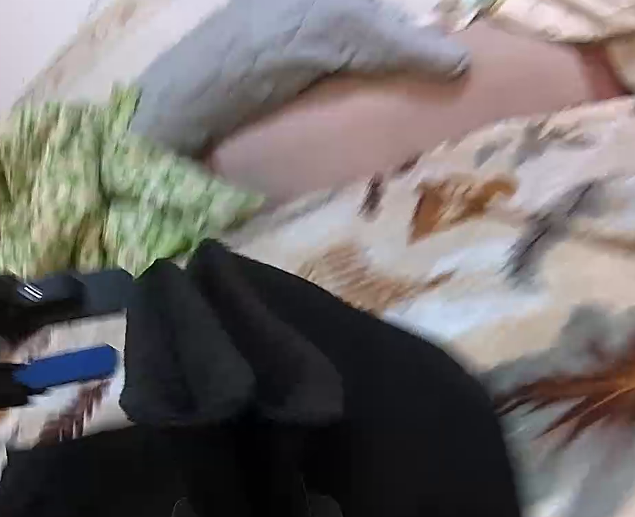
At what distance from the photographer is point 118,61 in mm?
919

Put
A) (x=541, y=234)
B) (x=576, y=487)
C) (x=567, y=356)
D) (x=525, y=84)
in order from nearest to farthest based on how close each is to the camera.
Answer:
(x=576, y=487) → (x=567, y=356) → (x=541, y=234) → (x=525, y=84)

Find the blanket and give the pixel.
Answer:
(619, 319)

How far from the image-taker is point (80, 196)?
23.66 inches

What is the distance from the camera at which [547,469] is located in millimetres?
152

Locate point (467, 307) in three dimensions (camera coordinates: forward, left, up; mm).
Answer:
(277, -104, -29)

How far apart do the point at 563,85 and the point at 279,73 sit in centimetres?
42.3

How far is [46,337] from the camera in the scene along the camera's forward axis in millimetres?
665

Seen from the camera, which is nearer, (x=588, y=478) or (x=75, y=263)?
(x=588, y=478)

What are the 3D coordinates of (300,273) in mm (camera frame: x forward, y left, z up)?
(426, 17, -15)

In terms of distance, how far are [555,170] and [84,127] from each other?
28.67 inches

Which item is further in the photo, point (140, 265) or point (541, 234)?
point (140, 265)

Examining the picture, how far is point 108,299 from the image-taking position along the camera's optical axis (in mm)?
138

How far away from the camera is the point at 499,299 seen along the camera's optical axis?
269 millimetres

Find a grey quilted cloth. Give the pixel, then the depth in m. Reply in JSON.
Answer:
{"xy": [277, 45], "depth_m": 0.567}

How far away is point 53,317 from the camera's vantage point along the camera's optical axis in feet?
0.42

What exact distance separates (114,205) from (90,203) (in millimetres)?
51

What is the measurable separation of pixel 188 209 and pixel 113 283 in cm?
50.8

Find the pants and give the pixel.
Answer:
(229, 354)

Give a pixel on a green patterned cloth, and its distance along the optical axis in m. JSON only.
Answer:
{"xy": [92, 189], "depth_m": 0.623}

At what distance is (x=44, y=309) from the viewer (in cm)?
12.2
